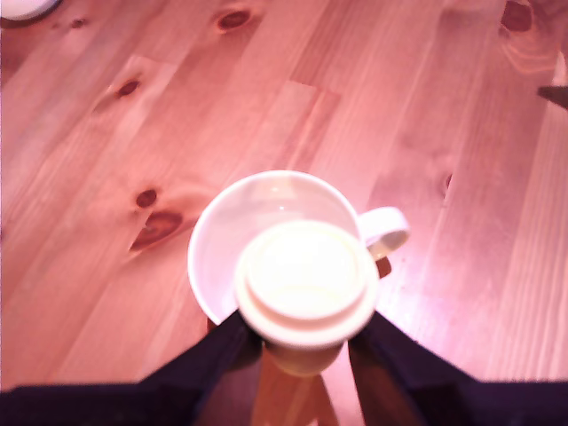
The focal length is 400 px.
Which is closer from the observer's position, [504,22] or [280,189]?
[280,189]

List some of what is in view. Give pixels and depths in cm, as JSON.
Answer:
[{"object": "coffee cup", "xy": [222, 233], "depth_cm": 20.2}, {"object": "capsule", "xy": [307, 283], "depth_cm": 9.3}]

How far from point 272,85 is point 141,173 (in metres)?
0.121

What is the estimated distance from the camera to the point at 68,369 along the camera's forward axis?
248 mm

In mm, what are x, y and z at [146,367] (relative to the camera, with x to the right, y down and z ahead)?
(-82, 93, 244)

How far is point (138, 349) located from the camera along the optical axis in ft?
0.817

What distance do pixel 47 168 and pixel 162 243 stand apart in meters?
0.117

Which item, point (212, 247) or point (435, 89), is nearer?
point (212, 247)

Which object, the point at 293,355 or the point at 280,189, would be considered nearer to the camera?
the point at 293,355

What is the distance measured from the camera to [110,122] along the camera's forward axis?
321 millimetres

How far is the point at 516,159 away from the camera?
27.4 centimetres

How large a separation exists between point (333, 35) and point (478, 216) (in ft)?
0.607

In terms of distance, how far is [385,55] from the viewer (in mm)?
320

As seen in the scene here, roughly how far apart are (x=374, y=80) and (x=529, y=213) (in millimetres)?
144

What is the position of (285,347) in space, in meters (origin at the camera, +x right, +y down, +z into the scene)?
(0.001, 0.031, 0.092)

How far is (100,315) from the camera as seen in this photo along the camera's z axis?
26.0cm

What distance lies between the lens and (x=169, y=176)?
0.296 metres

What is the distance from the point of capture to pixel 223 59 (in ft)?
1.100
